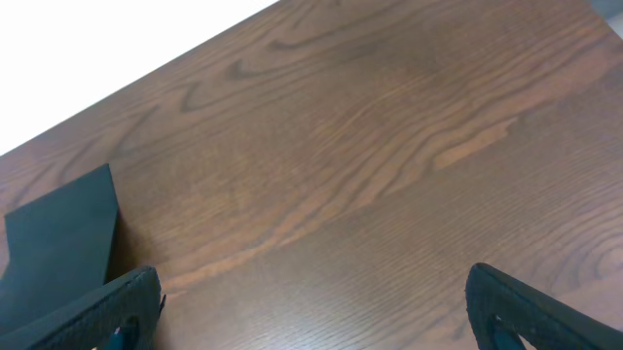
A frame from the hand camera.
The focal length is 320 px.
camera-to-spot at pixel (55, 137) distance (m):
0.530
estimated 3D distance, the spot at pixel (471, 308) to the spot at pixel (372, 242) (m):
0.306
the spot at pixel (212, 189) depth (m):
0.449
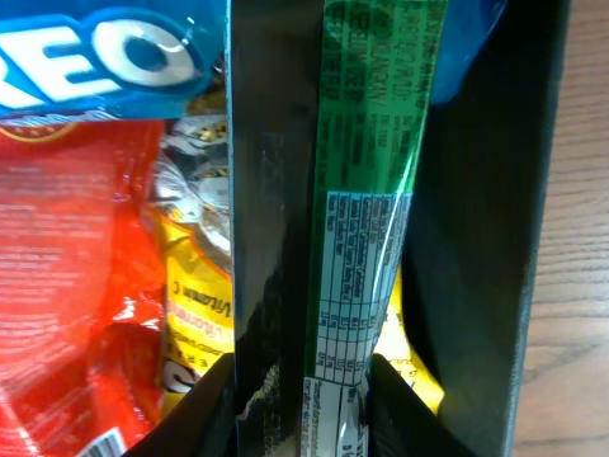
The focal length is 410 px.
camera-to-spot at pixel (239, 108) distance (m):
0.063
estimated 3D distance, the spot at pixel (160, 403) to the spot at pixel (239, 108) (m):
0.109
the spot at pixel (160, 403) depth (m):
0.133
